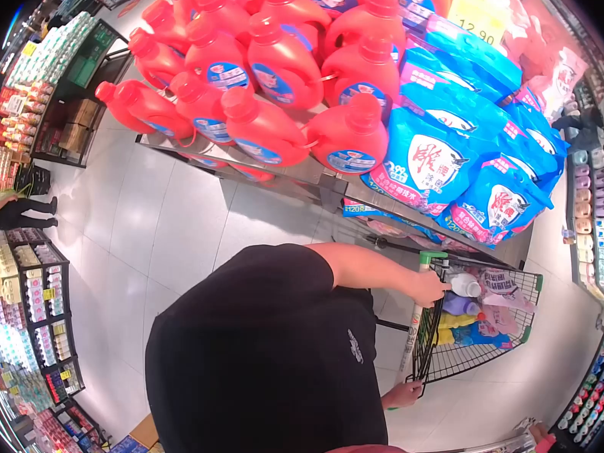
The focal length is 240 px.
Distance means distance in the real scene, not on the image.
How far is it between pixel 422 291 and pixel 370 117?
39.7 cm

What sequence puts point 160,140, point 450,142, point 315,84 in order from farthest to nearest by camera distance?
point 160,140 > point 315,84 > point 450,142

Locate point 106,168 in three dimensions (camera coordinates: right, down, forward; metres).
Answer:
(-1.726, -0.551, 1.498)

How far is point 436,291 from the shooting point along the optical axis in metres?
0.51

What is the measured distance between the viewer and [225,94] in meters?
0.35

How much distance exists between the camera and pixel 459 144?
1.359 ft

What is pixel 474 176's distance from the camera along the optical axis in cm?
44.9

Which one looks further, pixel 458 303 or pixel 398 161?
pixel 458 303

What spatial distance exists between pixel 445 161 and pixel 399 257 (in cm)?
108.6

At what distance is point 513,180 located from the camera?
14.97 inches

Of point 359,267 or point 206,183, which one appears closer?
point 359,267

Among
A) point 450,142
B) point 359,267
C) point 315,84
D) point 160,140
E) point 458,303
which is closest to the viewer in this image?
point 359,267

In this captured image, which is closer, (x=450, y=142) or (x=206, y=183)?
(x=450, y=142)

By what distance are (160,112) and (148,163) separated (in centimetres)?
135.3

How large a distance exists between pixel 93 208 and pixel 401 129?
2478 millimetres

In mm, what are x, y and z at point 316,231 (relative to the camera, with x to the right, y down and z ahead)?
(88, 34, 1475)

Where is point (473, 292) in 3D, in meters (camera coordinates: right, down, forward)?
(0.658, 0.238, 0.688)

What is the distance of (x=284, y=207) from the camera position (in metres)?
1.49

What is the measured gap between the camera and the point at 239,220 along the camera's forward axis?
1.56 m

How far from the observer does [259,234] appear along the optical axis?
5.031ft

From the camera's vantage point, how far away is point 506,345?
2.185 feet

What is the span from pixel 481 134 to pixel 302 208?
3.831 feet

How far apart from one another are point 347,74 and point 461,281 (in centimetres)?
81.8
